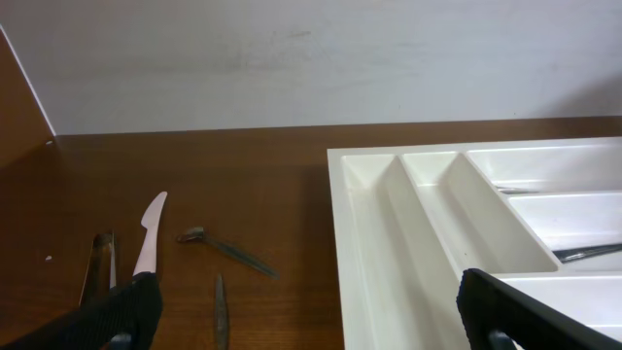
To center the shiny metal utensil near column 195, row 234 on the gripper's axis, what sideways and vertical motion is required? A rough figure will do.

Left: 13 cm; down: 15 cm.

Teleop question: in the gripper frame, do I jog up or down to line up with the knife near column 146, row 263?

Down.

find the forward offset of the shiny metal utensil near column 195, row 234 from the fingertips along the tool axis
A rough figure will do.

22 cm.

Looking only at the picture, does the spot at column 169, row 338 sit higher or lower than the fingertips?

Lower.

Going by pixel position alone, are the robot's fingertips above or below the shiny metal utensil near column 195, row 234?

Below.

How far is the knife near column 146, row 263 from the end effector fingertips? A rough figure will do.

29 cm.

